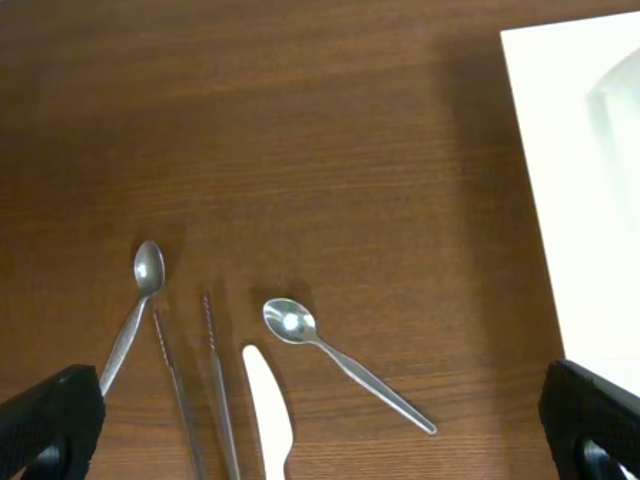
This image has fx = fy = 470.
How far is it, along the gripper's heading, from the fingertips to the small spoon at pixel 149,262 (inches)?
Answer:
The small spoon at pixel 149,262 is 9.2 in ahead.
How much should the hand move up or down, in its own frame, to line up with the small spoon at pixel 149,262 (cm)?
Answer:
Shift 11.1 cm down.
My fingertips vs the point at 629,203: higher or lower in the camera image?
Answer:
In the camera image, the fingertips appear lower than the point at 629,203.
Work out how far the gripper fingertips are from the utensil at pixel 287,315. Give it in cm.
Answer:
About 24.0 cm straight-line.
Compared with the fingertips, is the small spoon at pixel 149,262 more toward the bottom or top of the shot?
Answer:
The small spoon at pixel 149,262 is nearer the top of the shot than the fingertips.
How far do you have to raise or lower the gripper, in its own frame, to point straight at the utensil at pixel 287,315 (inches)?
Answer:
It's 5.2 in down.
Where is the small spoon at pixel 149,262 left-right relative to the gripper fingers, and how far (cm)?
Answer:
13.5 cm left, roughly.
